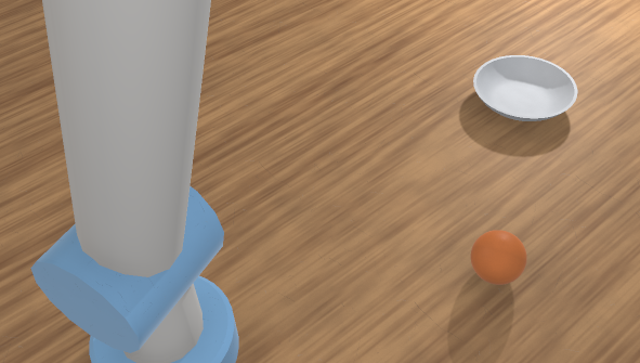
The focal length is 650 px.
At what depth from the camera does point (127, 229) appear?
32.2 cm

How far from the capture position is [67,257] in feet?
1.177

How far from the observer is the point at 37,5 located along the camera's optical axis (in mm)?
839

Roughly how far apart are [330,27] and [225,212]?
0.304 m

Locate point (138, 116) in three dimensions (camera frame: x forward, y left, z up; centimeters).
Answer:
(25.4, 7.1, 2.5)

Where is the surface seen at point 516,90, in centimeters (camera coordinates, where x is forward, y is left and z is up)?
(68.2, -20.4, 9.5)

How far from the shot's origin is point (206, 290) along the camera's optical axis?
1.598 ft

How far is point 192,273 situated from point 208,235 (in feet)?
0.082

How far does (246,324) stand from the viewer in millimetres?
506

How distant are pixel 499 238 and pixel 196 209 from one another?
9.36 inches

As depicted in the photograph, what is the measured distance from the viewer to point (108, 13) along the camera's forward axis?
0.211 meters

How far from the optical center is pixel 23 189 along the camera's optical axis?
615 mm

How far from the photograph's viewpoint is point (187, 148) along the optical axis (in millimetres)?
298

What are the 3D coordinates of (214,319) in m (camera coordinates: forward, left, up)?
(0.470, 0.075, -0.099)

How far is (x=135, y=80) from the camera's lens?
9.37 inches
